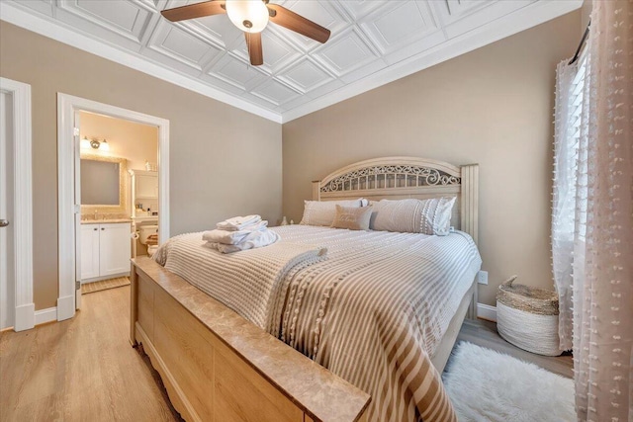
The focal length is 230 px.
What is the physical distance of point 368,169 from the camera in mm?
2996

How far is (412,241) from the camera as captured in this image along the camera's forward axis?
5.48ft

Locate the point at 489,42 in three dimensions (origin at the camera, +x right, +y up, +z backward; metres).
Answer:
(1.66, 1.62, -2.20)

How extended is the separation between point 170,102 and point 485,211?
12.5ft

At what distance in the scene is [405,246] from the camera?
1481 millimetres

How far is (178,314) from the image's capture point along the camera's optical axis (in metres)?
1.18

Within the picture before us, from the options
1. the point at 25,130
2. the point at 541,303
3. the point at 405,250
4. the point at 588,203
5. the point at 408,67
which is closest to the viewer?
the point at 588,203

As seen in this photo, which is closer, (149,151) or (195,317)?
(195,317)

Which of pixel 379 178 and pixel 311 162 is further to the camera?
pixel 311 162

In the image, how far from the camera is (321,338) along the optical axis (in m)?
0.77

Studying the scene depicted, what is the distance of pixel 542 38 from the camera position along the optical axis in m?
1.95

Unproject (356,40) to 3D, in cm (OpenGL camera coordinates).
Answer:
(42, 178, -238)

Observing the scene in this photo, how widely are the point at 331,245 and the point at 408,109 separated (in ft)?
7.05

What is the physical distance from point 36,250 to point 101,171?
7.30 feet

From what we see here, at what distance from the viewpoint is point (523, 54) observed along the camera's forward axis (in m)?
2.03

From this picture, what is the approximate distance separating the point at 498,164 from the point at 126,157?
543 cm

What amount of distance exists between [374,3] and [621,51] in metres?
1.84

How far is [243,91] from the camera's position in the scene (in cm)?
339

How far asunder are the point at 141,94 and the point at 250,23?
6.25 ft

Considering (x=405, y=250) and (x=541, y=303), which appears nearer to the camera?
(x=405, y=250)

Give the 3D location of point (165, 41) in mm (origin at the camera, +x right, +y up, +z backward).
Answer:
(-1578, 1779, -2396)

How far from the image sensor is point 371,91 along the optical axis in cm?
307

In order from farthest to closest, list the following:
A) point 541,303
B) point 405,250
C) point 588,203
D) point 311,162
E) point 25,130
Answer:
point 311,162 > point 25,130 > point 541,303 > point 405,250 > point 588,203
